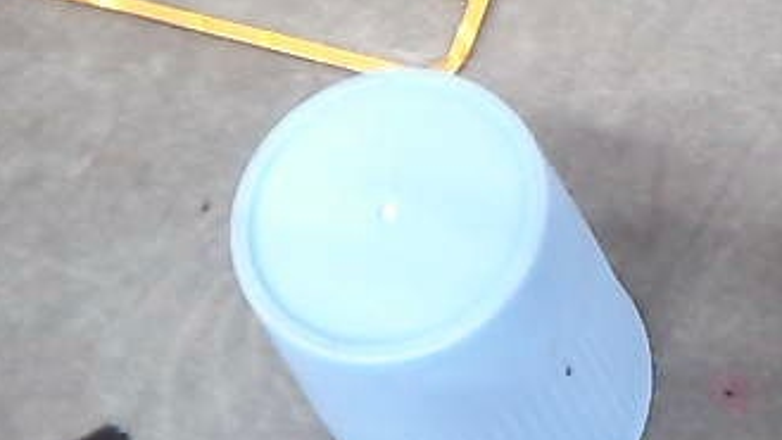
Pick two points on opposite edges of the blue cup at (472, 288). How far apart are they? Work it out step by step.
Real size ~ 6.1 cm
Endpoints: (304, 394), (582, 220)
Apparent size = sqrt((582 - 304)**2 + (394 - 220)**2) = 328 px
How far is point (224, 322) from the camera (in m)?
0.299
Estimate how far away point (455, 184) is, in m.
0.185
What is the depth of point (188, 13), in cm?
34.6
